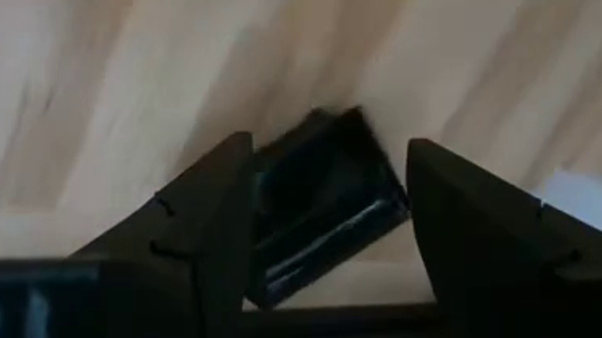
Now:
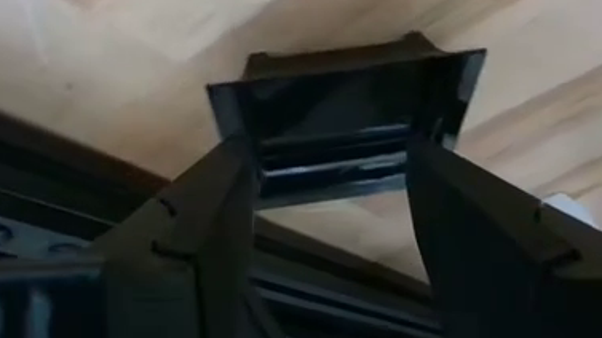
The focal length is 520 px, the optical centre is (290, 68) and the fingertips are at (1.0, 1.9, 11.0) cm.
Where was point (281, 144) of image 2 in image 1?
[270, 244]
